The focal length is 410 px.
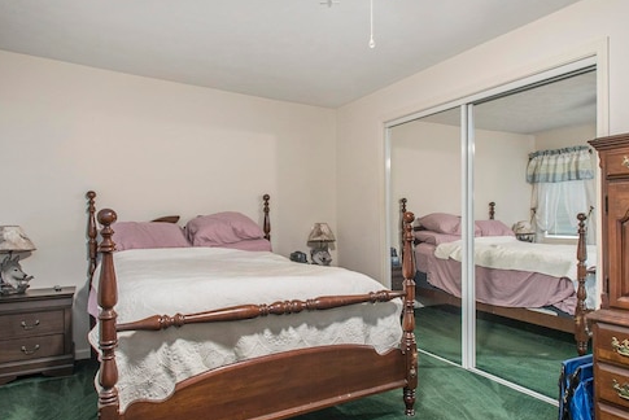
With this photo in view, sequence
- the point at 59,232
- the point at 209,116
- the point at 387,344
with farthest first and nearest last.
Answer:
1. the point at 209,116
2. the point at 59,232
3. the point at 387,344

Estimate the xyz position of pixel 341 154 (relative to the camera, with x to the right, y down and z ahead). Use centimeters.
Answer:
(32, -64, 472)

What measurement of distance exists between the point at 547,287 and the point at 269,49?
8.63 feet

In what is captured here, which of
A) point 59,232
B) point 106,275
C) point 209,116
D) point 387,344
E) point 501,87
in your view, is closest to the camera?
point 106,275

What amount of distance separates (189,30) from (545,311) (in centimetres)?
309

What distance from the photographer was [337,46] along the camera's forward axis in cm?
304

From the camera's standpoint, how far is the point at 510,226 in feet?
9.77

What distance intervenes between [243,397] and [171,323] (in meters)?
0.51

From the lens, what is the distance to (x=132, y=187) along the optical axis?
3.69m

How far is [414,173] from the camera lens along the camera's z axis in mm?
3758

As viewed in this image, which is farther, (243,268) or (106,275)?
(243,268)

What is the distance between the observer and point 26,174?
3.31 meters

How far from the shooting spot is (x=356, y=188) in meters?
4.46

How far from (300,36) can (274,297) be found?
1.86 m

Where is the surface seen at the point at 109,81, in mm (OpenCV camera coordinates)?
(-1793, -1131, 3613)

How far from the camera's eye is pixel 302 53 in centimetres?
320

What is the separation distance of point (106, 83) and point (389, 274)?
313cm

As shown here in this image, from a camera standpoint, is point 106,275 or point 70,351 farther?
point 70,351

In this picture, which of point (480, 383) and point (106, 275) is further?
point (480, 383)

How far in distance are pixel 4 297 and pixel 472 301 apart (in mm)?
3427

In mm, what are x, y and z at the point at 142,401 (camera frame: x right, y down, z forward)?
(-710, 788, 1708)

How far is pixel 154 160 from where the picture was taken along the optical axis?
380 centimetres

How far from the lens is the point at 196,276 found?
2.14 metres
